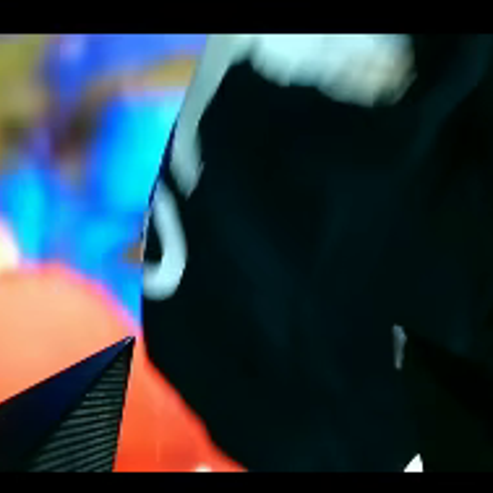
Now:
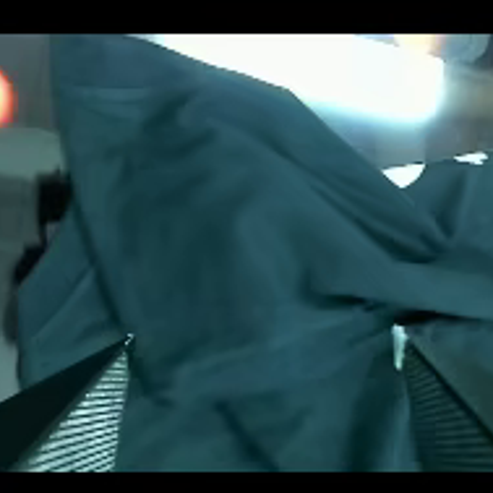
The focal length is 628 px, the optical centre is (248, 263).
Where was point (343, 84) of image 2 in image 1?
out of view
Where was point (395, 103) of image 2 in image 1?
out of view
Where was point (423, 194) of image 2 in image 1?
out of view
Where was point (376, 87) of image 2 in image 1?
out of view
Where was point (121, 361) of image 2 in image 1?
on the gripper
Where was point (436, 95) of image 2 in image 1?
out of view
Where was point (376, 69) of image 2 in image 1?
out of view
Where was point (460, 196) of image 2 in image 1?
out of view
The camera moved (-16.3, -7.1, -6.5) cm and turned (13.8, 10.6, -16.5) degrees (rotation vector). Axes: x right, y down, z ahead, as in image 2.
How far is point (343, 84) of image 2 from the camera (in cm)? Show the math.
Match in image 1: out of view, so can't triangulate
Estimated depth ≈ 33.1 cm
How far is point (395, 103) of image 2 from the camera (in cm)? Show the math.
Match in image 1: out of view, so can't triangulate
Estimated depth ≈ 34.1 cm
